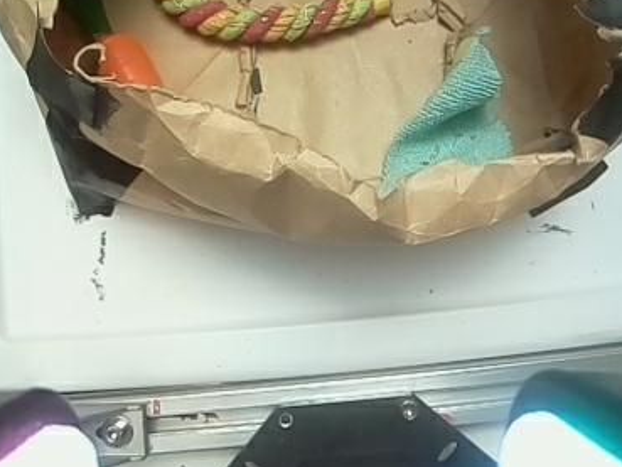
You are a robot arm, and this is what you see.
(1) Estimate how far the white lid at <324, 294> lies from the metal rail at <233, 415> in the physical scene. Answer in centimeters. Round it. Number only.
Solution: 8
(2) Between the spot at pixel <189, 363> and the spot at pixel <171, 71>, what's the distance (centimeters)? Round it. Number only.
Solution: 15
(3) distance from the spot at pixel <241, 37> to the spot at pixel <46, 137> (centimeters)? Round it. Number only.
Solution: 12
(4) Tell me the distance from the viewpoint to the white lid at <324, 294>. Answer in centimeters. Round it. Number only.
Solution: 29
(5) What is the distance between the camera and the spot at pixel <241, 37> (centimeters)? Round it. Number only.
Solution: 29
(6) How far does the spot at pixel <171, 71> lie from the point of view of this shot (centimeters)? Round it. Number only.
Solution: 29
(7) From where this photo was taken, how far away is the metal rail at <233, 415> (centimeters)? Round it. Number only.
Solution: 28
